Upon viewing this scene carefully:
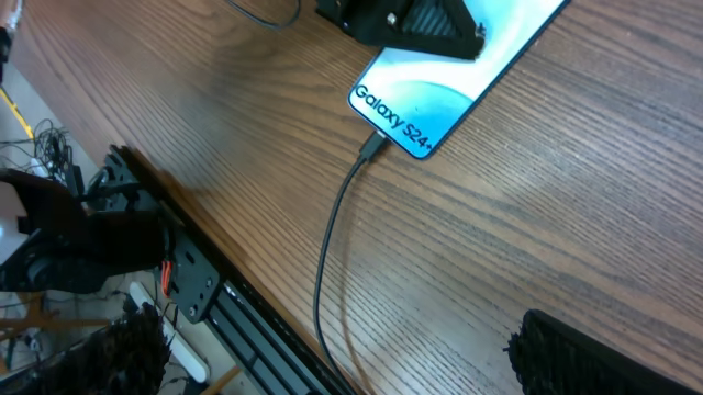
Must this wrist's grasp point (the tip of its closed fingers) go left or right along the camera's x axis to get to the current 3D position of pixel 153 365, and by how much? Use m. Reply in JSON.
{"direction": "left", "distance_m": 0.047}

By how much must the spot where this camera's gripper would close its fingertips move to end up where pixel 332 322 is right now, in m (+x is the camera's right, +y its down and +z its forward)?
(-0.014, 0.076, 0.218)

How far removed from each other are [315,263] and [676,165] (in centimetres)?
26.0

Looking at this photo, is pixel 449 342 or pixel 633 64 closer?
pixel 633 64

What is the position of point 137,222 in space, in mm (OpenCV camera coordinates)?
(-208, 26, 350)

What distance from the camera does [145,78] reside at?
44.3 centimetres

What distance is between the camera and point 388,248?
0.943ft

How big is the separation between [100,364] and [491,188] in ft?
0.780

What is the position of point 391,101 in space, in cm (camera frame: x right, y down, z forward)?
(3.4, -7.4, 27.9)

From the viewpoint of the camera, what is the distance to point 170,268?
14.39 inches

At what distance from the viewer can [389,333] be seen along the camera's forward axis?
28.7 centimetres

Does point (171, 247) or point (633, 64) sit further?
point (171, 247)

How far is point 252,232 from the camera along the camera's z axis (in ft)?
1.173

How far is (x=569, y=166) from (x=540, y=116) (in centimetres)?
3.7

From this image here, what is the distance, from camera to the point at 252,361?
1.093 feet

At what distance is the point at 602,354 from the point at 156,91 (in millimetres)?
487

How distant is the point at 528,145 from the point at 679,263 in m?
0.106

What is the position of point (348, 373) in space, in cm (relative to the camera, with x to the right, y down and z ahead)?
(0.0, 15.3, 30.5)

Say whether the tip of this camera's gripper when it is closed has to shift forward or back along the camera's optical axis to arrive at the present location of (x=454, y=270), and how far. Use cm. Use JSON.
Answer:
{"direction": "forward", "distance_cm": 16.7}

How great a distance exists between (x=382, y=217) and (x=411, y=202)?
2.7cm

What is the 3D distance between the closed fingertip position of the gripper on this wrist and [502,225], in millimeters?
186

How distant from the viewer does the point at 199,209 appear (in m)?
0.395

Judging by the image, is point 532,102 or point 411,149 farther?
point 411,149

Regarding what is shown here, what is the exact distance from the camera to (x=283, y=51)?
337 mm

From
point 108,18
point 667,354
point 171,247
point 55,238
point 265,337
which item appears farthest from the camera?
point 108,18

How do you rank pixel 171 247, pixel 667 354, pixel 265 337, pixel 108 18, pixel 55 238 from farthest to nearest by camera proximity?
pixel 108 18
pixel 171 247
pixel 265 337
pixel 55 238
pixel 667 354

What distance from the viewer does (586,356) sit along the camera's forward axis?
69 millimetres
